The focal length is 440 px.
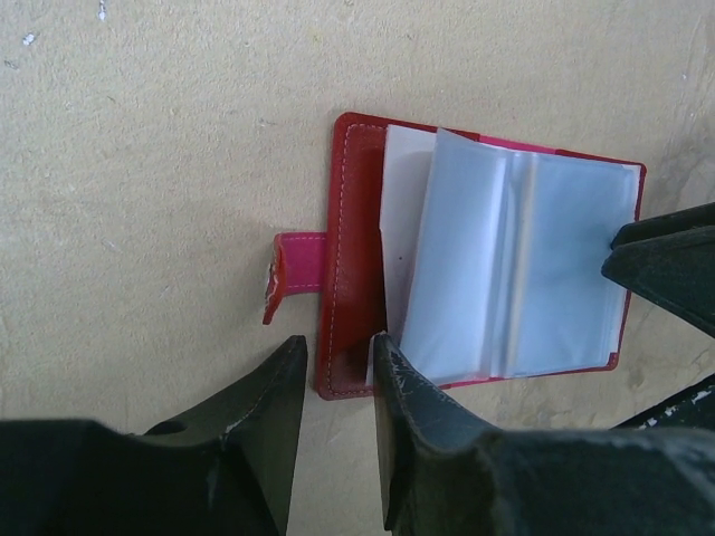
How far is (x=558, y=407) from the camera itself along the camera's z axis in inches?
8.61

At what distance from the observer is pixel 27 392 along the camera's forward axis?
0.424 ft

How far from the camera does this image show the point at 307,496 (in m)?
0.172

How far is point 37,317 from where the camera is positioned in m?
0.127

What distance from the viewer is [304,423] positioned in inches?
6.55

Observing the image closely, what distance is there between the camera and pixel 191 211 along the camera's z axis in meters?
0.138

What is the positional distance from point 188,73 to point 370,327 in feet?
0.343

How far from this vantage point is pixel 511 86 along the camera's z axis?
176mm

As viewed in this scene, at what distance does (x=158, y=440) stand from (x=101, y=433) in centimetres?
3.6

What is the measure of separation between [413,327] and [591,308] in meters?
0.095

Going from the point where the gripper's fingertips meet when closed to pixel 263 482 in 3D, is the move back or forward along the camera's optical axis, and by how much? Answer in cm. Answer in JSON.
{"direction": "back", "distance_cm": 6.7}

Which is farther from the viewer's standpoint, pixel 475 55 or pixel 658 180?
pixel 658 180

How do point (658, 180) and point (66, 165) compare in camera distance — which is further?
point (658, 180)

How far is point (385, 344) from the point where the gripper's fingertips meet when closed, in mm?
22

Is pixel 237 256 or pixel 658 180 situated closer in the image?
pixel 237 256

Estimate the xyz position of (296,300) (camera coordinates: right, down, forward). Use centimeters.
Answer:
(-2.4, 1.0, 15.7)

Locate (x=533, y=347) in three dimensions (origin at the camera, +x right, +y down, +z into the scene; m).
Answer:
(0.075, 0.034, 0.191)

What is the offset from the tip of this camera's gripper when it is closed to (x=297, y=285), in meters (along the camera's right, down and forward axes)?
(-0.015, -0.020, 0.006)

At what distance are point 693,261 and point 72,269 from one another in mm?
199

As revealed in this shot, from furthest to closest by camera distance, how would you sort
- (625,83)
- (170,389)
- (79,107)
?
1. (625,83)
2. (170,389)
3. (79,107)

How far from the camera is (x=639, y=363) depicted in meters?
0.238

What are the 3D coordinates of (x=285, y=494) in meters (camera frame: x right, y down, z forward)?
(-0.019, 0.055, 0.108)

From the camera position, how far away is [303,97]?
0.478ft

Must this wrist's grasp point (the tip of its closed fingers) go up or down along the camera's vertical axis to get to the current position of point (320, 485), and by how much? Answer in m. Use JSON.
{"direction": "down", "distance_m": 0.061}

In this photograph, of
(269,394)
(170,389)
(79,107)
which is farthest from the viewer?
(170,389)

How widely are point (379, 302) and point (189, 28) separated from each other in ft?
0.356

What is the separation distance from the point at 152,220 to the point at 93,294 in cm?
2.9
